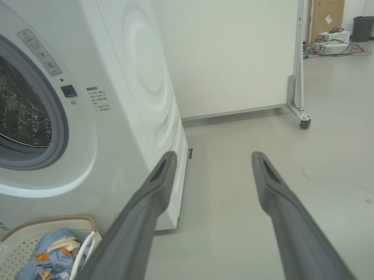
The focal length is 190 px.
How far is it from the white partition panel seen at (230, 58) over to pixel (54, 161) in metres?
0.769 m
How far is it from the wooden door seen at (327, 16) over to the caster seen at (304, 124) in metres?
2.347 m
How far is it from pixel (141, 104) over to the dark bin seen at (364, 28) in metres?
3.063 m
